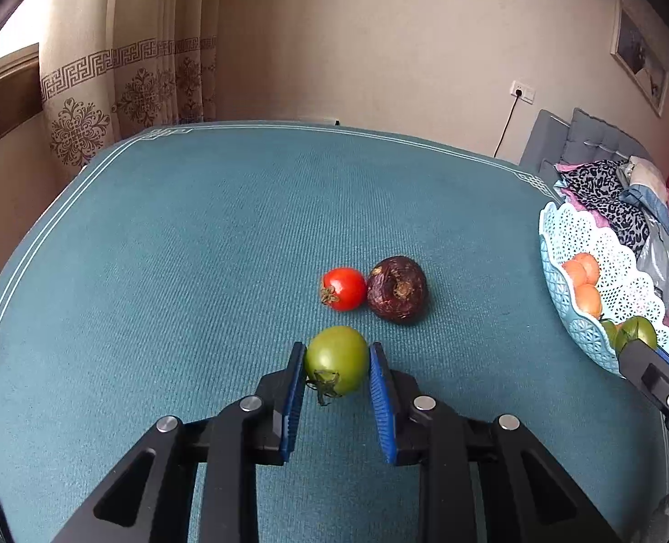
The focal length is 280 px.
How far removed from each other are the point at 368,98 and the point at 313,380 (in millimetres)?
1369

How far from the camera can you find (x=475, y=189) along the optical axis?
33.0 centimetres

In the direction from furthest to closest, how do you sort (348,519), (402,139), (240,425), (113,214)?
(402,139) > (113,214) > (348,519) > (240,425)

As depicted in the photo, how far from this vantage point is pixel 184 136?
334 millimetres

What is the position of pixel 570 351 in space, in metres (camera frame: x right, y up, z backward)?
(0.206, -0.067, -0.171)

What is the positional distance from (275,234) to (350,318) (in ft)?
0.295

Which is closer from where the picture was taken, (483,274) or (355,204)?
(483,274)

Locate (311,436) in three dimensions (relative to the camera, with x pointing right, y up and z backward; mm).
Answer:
(-12, -81, -121)

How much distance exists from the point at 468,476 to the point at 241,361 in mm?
126

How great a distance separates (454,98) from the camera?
1135 mm

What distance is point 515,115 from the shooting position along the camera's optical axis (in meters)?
1.161

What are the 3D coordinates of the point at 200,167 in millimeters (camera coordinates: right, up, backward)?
(-147, 115, -269)

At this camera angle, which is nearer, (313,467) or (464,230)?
(313,467)

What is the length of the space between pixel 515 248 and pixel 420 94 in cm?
123.7

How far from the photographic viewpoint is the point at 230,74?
38.95 inches

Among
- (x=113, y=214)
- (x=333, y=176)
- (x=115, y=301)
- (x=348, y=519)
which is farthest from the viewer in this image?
(x=333, y=176)

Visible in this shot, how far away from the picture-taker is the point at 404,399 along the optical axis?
84mm

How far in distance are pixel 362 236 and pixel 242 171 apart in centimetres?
15.0

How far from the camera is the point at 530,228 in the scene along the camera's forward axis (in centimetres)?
29.4

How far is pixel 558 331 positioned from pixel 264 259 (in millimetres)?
255

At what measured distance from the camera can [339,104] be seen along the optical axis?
1.166 m

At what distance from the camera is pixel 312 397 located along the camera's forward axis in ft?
0.442

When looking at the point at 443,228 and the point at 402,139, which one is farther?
the point at 402,139
